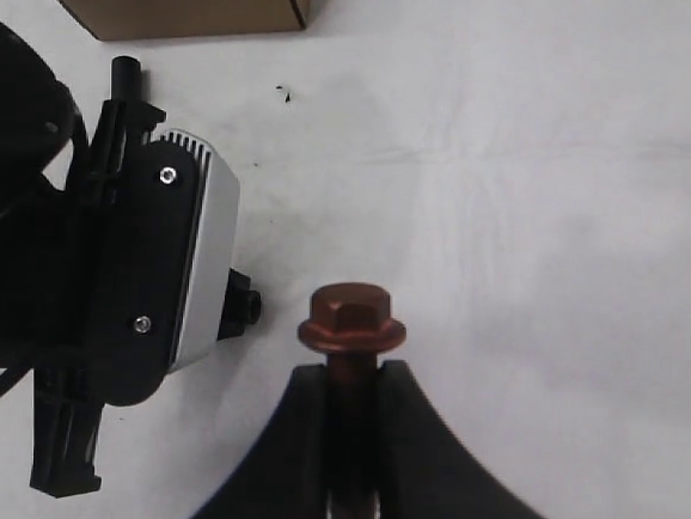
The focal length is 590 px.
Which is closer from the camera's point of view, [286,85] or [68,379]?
[68,379]

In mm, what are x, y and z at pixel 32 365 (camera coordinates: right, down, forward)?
(-92, 31, 176)

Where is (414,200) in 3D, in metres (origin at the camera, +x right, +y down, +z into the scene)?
(0.038, -0.033, 0.323)

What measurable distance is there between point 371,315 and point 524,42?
28.9 cm

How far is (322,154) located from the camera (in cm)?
34.2

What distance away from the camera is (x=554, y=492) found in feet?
0.898

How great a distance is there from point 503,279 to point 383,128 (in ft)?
0.365

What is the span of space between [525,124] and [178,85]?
0.218 meters

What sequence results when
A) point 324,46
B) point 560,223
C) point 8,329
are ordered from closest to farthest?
point 8,329 → point 560,223 → point 324,46

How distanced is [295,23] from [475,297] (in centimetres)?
20.3

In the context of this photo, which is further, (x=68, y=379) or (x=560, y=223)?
(x=560, y=223)

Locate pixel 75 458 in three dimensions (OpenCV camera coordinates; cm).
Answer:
(-9.0, 6.7, 20.2)

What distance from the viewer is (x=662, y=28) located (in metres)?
0.321

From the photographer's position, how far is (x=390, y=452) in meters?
0.086

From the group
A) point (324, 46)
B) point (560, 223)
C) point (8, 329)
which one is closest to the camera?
point (8, 329)

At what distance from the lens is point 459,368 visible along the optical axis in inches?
11.64

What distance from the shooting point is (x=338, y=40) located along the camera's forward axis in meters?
0.361

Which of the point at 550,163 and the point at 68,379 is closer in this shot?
the point at 68,379

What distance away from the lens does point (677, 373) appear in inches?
10.87

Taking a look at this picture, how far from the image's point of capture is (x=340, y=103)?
349 millimetres

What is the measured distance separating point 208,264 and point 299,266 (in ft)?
0.449

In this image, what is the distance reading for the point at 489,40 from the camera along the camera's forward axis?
34.0 cm

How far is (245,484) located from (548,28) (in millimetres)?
331
